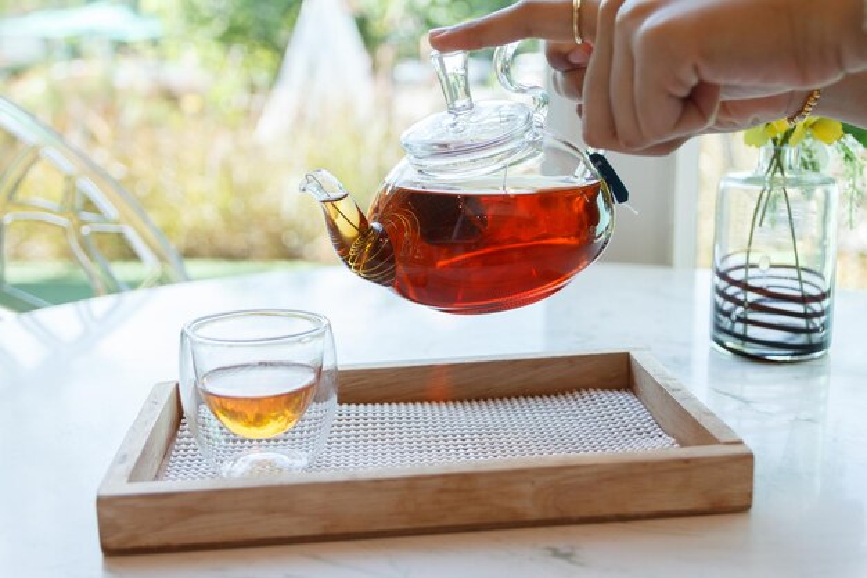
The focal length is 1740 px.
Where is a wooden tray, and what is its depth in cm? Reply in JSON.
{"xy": [435, 485], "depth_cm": 73.5}
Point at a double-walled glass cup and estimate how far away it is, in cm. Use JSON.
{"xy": [259, 388], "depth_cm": 76.9}
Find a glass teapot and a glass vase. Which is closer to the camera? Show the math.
Glass teapot: at (478, 204), depth ≈ 78.5 cm
Glass vase: at (774, 258), depth ≈ 99.4 cm
Compare the depths: 78.5 < 99.4
Closer: glass teapot
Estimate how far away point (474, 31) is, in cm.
80.7
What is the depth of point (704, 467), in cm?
74.7
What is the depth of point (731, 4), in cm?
68.5
